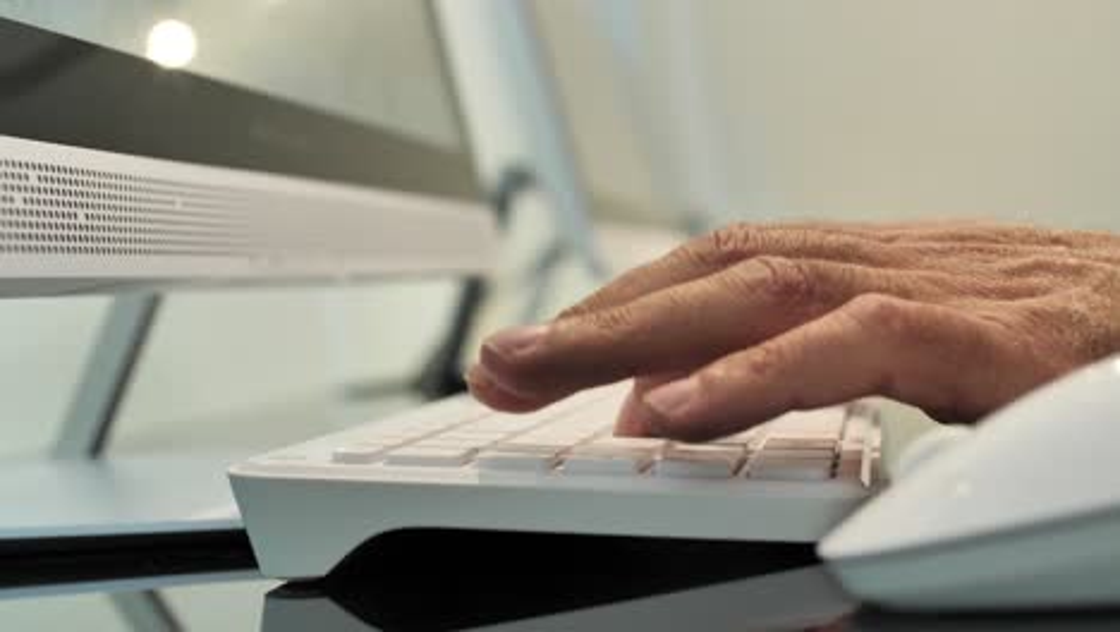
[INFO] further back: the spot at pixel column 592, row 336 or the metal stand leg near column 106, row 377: The metal stand leg near column 106, row 377
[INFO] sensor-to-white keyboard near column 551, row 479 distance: 39.6 centimeters
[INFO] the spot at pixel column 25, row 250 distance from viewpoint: 44.1 centimeters
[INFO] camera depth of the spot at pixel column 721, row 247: 44.2 centimeters
